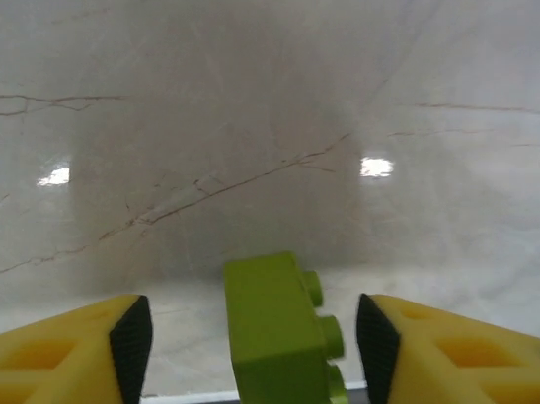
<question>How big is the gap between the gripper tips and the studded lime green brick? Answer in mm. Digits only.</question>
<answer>17</answer>
